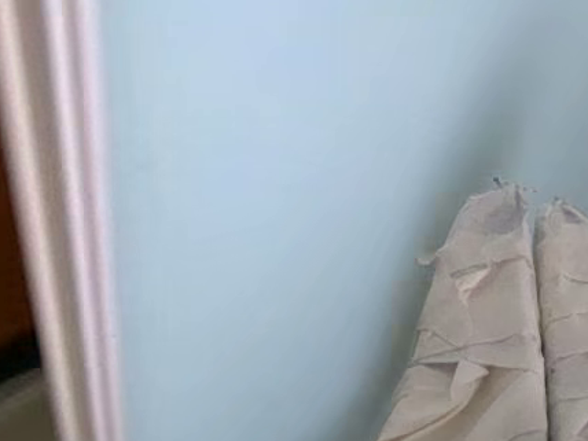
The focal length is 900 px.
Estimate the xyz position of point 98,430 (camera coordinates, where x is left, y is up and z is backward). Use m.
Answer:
(0.096, -0.106, -0.464)

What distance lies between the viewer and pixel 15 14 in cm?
29.8

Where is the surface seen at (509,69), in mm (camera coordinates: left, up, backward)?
(-144, 101, -588)

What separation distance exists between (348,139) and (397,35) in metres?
0.062

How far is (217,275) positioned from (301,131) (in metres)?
0.086

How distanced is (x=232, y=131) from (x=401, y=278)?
11.23 inches

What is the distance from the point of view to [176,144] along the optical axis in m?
0.384

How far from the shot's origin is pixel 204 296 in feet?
1.538

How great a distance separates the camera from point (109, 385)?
1.469 feet

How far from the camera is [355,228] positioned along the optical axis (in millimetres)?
556

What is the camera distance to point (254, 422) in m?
0.622

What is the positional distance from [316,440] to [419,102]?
13.64 inches

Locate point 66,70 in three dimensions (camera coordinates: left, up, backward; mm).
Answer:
(74, 50, -319)

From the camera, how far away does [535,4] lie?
1.837ft

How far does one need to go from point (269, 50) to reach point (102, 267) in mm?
116

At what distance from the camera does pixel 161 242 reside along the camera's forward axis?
0.417m

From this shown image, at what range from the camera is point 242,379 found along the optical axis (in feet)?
1.843

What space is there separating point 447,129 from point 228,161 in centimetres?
20.0
